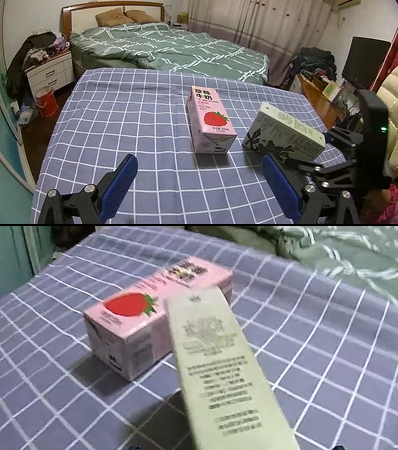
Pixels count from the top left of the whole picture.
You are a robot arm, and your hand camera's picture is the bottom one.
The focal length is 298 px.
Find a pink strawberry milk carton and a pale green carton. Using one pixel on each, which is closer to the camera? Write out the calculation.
Pink strawberry milk carton: at (154, 315), depth ≈ 18.7 cm
Pale green carton: at (234, 398), depth ≈ 10.1 cm
Compare the depths: 10.1 < 18.7
Closer: pale green carton
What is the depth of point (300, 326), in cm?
25.5
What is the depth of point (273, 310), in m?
0.269
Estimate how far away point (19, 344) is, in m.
0.221
